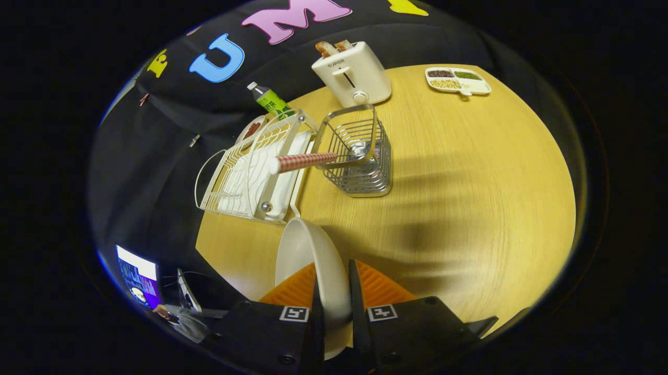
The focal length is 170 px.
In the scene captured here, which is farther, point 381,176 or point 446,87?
point 446,87

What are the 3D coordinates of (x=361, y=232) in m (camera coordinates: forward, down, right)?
(0.226, 0.058, 0.031)

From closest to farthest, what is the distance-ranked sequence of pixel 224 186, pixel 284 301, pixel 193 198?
pixel 284 301
pixel 224 186
pixel 193 198

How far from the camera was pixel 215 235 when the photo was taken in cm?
45.8

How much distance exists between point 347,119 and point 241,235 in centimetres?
41.5

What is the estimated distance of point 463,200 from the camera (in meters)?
0.17

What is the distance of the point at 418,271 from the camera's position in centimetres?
16.2

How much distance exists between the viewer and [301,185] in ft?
1.10

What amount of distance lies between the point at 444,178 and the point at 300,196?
25.1 cm

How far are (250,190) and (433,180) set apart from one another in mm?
401

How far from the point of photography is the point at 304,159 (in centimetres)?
14.1

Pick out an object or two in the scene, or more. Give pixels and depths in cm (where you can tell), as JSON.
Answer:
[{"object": "white toaster", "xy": [352, 73], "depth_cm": 24.1}, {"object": "spoon", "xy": [308, 161], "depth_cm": 14.4}, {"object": "white wire dish rack", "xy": [250, 172]}, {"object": "green bottle", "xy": [271, 100], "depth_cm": 39.1}, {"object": "lit screen", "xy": [139, 276]}, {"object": "metal wire basket", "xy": [360, 156]}]

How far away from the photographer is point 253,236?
0.34 meters

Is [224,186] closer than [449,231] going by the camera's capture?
No

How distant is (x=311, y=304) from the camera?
76 millimetres

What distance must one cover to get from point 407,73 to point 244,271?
2.404ft

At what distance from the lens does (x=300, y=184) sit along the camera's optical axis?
0.32 m

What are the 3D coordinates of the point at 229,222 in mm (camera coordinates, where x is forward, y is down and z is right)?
(427, 95, -323)
